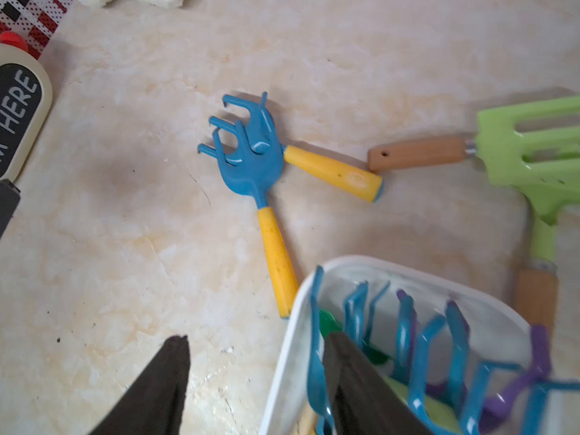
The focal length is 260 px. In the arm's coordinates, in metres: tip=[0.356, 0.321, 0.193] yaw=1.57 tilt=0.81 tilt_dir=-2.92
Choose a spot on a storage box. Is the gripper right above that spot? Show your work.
Storage box: at (363, 260)
Going straight down, the gripper lands at: (288, 327)
Error right in the picture ≈ 0.059 m
Error up in the picture ≈ 0.046 m
Picture right, in the arm's axes = (cos(yaw), sin(yaw)) = (cos(1.57), sin(1.57)) = (0.001, 1.000)
Picture up, in the arm's axes = (-sin(yaw), cos(yaw)) = (-1.000, 0.001)
Move = error right * picture right + error up * picture up = 0.059 * (0.001, 1.000) + 0.046 * (-1.000, 0.001) = (-0.046, 0.059) m
New position = tip + move = (0.356, 0.321) + (-0.046, 0.059) = (0.310, 0.380) m
Length of the move = sqrt((-0.046)^2 + 0.059^2) = 0.075 m
Lined up (within 0.02 m)? 0.075 >= 0.02, so no
